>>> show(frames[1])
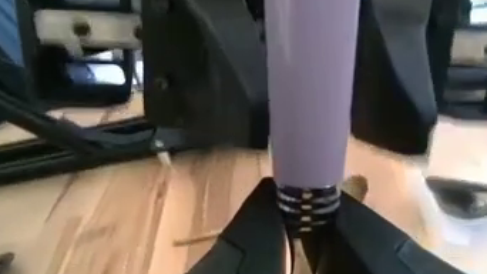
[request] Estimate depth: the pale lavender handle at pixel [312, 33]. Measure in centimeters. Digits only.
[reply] 7.3
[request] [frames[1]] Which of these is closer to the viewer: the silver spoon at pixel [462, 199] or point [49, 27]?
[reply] point [49, 27]
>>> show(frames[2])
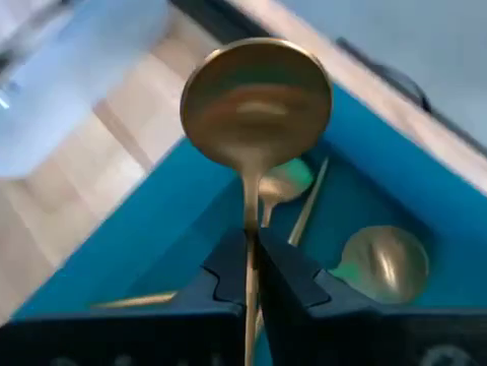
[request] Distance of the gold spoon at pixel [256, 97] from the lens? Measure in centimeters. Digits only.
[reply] 9.5
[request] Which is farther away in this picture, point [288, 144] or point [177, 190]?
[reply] point [177, 190]
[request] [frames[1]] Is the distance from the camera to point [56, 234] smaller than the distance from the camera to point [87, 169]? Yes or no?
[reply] yes
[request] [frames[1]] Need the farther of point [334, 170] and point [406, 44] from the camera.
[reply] point [406, 44]
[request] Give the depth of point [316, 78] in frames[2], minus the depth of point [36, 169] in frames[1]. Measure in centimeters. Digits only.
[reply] -46.7
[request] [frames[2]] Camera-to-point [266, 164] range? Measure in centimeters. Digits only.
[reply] 10.1
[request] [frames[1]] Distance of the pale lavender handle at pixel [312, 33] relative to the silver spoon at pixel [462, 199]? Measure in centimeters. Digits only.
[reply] 34.3
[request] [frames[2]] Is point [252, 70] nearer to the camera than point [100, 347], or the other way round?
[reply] point [100, 347]
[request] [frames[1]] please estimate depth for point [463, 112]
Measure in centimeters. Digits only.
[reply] 17.0
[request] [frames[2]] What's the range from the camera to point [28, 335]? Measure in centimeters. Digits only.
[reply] 3.2
